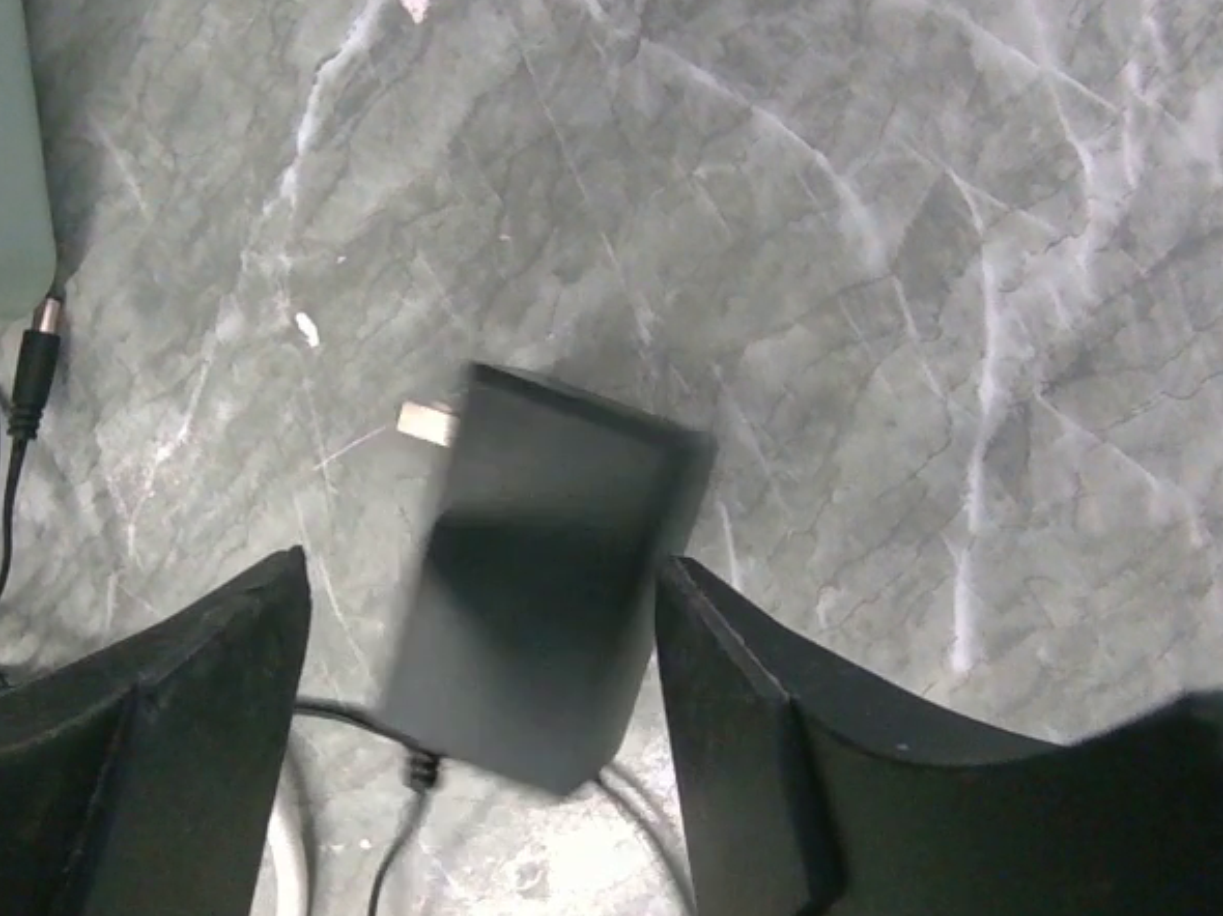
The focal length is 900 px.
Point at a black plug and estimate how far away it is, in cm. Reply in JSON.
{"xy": [40, 345], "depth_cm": 21.4}
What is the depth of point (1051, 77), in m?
0.162
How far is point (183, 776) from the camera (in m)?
0.095
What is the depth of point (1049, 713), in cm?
17.6
